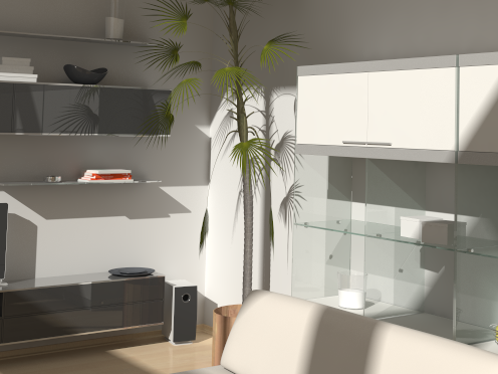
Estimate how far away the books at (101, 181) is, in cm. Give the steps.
Endpoints: (76, 180), (134, 180)
Actual size ~ 36.7 cm
Size in pixels = 134 - 76 = 58 px
Focal length ~ 890 px
Distance = focal length * actual size / size in pixels = 890 * 36.7 / 58 = 563.2 cm
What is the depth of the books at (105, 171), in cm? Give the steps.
Endpoints: (85, 171), (131, 171)
Actual size ~ 29.1 cm
Size in pixels = 131 - 85 = 46 px
Distance = focal length * actual size / size in pixels = 890 * 29.1 / 46 = 563.0 cm
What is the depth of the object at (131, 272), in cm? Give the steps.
Endpoints: (108, 272), (154, 272)
Actual size ~ 29.8 cm
Size in pixels = 154 - 108 = 46 px
Distance = focal length * actual size / size in pixels = 890 * 29.8 / 46 = 576.6 cm
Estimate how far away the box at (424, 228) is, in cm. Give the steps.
Endpoints: (400, 228), (447, 232)
Actual size ~ 23.0 cm
Size in pixels = sqrt((447 - 400)**2 + (232 - 228)**2) = 47 px
Distance = focal length * actual size / size in pixels = 890 * 23.0 / 47 = 435.5 cm
